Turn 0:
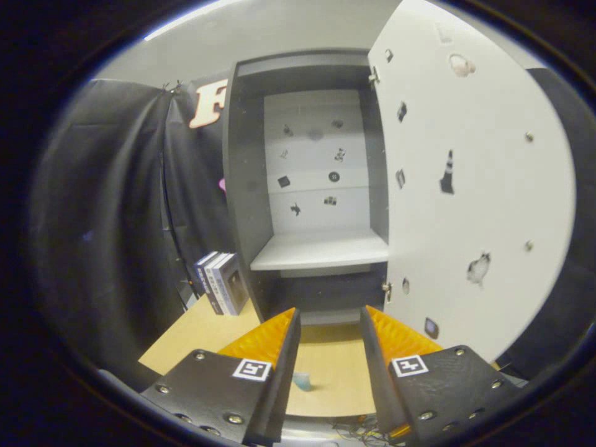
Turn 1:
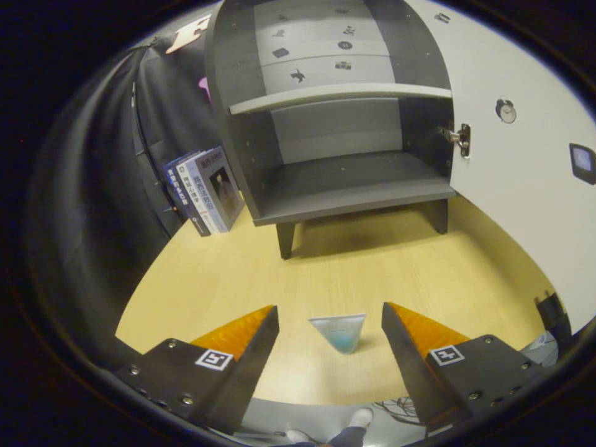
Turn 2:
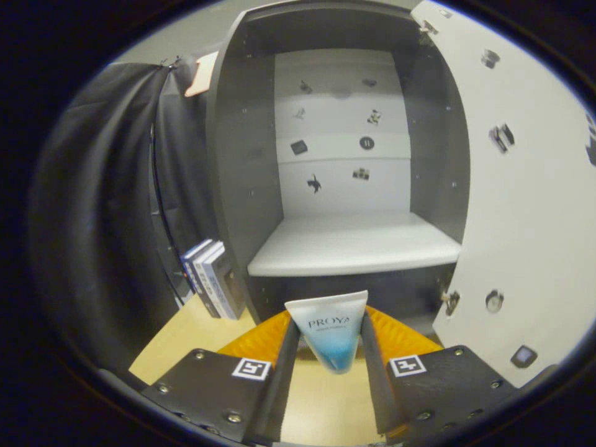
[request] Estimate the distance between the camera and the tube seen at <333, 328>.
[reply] 11.5 cm
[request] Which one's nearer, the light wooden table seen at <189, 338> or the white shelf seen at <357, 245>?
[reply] the white shelf
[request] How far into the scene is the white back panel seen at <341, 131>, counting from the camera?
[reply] 46.2 cm
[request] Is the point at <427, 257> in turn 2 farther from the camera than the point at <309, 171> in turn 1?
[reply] no
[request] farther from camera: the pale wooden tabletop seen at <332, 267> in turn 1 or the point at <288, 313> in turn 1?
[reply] the pale wooden tabletop seen at <332, 267> in turn 1
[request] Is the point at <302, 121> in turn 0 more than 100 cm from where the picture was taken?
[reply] no
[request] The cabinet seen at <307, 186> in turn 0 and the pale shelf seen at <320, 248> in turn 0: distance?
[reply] 27.1 cm
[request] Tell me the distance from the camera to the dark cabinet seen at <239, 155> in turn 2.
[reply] 28.8 cm
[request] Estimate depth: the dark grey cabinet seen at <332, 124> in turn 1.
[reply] 45.7 cm
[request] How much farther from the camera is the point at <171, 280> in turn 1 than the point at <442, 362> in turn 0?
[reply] 38.4 cm
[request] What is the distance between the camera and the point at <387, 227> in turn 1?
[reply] 41.0 cm
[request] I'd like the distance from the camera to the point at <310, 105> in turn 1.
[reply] 43.0 cm
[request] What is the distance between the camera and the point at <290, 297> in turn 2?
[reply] 46.4 cm
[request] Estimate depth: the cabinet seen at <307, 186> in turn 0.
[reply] 68.5 cm
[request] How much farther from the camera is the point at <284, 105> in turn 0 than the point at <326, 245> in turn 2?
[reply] 29.8 cm
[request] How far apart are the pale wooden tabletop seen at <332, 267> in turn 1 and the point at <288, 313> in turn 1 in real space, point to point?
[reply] 12.6 cm
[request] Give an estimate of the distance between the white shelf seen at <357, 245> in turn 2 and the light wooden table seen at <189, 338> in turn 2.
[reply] 59.7 cm
